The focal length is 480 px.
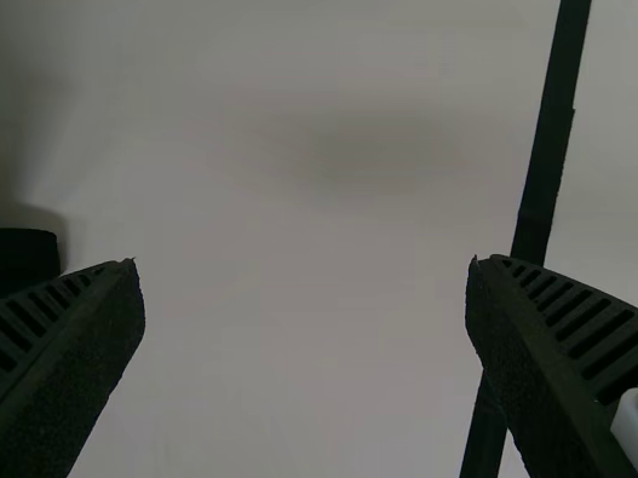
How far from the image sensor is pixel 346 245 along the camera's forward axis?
0.28 meters

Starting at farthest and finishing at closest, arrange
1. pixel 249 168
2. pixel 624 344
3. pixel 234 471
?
1. pixel 249 168
2. pixel 234 471
3. pixel 624 344

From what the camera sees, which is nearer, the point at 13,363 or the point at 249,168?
the point at 13,363

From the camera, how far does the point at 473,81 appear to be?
29.1 centimetres

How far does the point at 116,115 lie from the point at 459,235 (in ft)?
0.81

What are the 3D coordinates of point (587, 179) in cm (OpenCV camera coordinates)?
(15.4, -3.4, 26.4)

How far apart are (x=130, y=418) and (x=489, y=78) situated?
30.0 centimetres

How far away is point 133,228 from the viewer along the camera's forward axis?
0.32 m

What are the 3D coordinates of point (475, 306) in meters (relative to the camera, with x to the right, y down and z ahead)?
(0.036, 0.016, 0.109)

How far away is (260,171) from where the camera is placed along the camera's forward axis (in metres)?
0.31

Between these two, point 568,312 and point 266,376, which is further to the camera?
point 266,376

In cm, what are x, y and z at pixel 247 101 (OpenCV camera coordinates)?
(-4.7, -9.2, 32.0)

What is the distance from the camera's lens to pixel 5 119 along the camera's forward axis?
0.36 m

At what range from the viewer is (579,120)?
272 millimetres

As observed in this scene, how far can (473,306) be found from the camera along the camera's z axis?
0.11m

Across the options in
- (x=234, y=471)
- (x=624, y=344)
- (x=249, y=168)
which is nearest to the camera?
(x=624, y=344)

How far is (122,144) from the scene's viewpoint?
0.33m

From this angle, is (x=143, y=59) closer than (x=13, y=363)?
No

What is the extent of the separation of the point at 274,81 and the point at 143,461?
249mm

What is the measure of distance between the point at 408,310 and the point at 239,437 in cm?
12.0

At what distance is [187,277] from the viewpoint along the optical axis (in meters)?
0.30

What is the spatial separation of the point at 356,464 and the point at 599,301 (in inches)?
8.02

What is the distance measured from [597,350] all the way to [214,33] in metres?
0.33
